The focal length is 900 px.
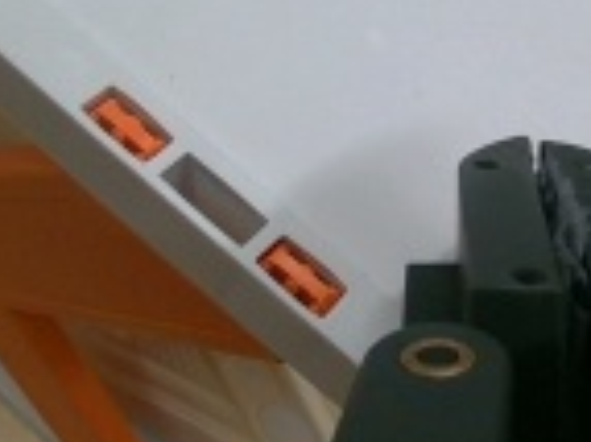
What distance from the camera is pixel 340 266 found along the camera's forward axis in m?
0.094

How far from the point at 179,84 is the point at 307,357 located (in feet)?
0.125

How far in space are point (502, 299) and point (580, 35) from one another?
6.9cm

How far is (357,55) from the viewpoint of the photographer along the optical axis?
11.9 cm

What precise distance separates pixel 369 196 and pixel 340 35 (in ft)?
0.085

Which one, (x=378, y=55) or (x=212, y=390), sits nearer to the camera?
(x=378, y=55)

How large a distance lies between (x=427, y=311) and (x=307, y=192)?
2.8 centimetres

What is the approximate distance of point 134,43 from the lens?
11.3 cm

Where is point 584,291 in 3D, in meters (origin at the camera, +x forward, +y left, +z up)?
(0.078, -0.026, -0.006)

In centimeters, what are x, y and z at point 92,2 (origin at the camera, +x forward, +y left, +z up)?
(11.5, 2.4, 2.7)

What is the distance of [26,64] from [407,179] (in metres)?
0.045

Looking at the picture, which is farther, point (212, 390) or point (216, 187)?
point (212, 390)

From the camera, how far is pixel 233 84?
113 millimetres

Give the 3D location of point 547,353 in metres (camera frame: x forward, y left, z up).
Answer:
(0.075, -0.022, -0.011)

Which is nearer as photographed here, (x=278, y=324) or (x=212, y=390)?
(x=278, y=324)

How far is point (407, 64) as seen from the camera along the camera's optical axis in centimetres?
12.0

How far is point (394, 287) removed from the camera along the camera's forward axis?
0.303 feet

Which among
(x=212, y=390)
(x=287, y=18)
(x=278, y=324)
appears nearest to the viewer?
(x=278, y=324)

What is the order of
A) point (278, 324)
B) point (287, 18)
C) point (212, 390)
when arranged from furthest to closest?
point (212, 390), point (287, 18), point (278, 324)

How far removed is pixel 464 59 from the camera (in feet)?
0.402

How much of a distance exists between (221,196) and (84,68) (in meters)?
0.022

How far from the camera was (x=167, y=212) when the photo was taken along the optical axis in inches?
4.08

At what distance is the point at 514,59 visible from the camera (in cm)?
12.4
